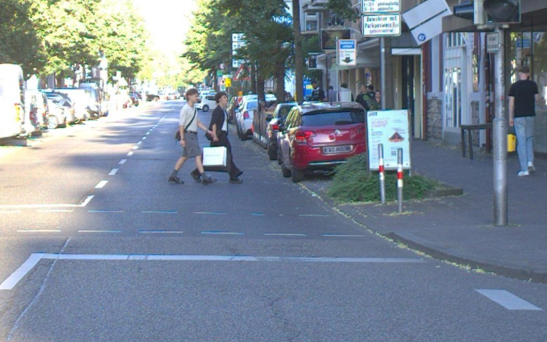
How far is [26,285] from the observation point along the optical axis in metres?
14.8

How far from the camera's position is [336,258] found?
1805 centimetres

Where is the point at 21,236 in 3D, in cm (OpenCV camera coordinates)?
(-273, 70, 2011)

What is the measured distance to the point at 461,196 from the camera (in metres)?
27.5

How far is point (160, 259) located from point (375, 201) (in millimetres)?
10206

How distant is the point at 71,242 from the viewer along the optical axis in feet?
63.5

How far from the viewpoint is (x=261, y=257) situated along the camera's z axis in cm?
1803

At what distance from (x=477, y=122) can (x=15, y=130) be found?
54.3 feet

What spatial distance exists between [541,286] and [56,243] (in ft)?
18.7

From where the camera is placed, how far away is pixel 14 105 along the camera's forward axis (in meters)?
58.2

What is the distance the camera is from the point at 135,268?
54.6 ft

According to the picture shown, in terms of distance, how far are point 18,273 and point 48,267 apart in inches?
23.9

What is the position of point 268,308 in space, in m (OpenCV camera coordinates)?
(-0.04, 0.98, 13.48)

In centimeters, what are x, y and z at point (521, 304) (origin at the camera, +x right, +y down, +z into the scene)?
(183, 98, 1388)

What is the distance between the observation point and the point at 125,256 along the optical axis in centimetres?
1787

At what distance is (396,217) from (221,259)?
6.71m

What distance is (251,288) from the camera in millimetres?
14767
